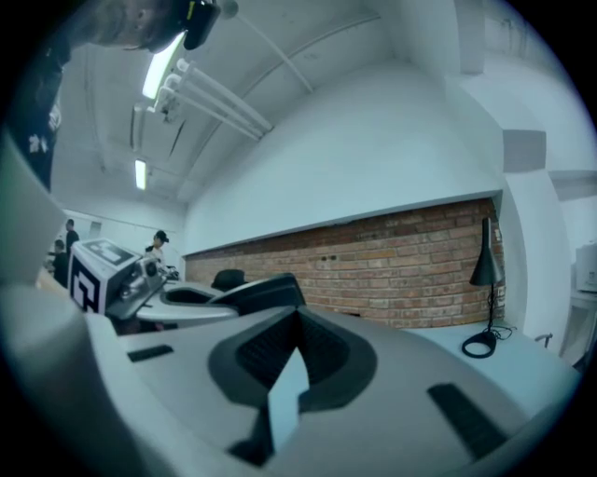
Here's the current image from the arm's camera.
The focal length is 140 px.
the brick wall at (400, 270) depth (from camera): 66.5 centimetres
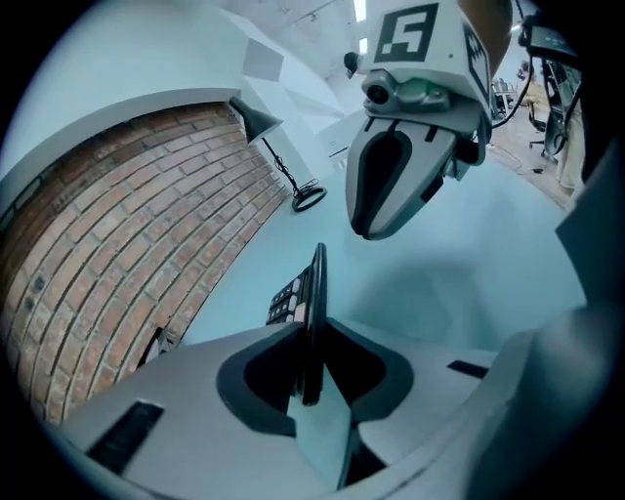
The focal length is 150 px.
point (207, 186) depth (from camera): 47.1 centimetres
